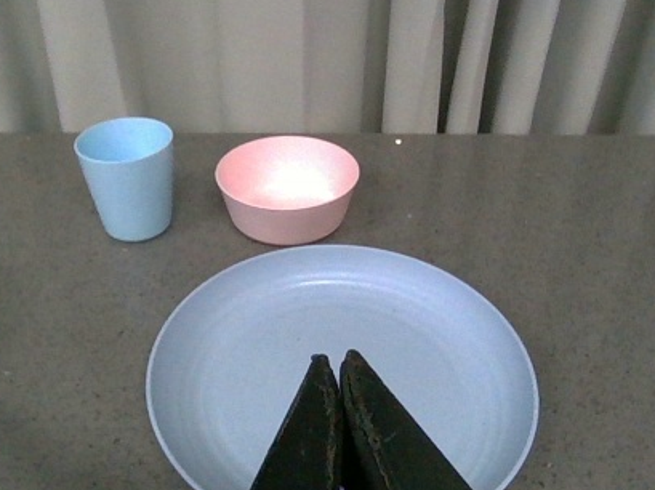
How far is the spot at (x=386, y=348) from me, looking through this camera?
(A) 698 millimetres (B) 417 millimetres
(B) 417 millimetres

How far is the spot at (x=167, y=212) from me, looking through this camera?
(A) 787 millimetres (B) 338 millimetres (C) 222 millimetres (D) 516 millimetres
(D) 516 millimetres

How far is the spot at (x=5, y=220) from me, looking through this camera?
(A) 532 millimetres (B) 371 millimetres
(A) 532 millimetres

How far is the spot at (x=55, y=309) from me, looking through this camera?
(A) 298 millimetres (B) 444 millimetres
(B) 444 millimetres

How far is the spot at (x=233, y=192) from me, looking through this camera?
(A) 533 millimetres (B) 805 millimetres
(A) 533 millimetres

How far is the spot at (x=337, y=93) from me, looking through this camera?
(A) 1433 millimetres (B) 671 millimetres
(B) 671 millimetres

